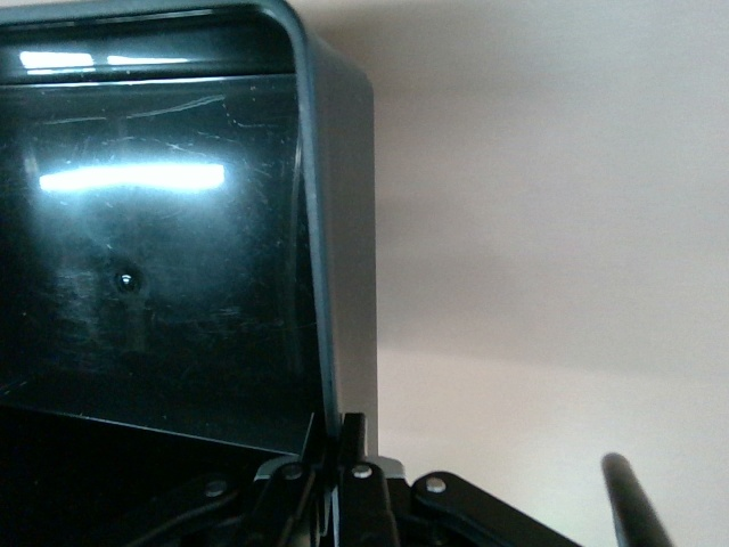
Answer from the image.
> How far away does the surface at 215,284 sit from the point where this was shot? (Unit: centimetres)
25.6 centimetres
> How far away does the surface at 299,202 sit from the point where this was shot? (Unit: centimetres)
22.7 centimetres
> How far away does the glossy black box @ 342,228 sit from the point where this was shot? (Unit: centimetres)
14.0 centimetres
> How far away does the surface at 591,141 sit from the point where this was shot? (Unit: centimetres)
26.0 centimetres
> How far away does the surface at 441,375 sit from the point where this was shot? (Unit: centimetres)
38.7 centimetres
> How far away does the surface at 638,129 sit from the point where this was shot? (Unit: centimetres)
25.0 centimetres
